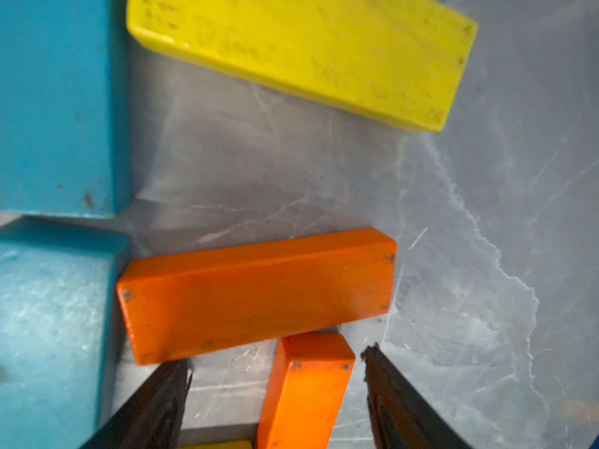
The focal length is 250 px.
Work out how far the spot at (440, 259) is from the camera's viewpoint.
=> 12.3 cm
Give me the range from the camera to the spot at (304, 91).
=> 6.9 cm
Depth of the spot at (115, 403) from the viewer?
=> 9.2 cm
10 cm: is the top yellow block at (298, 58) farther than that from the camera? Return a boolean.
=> False
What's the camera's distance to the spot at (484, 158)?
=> 11.3 cm
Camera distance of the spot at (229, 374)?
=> 10.5 cm
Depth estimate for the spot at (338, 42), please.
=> 6.5 cm
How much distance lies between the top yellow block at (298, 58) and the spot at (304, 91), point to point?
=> 0.8 cm
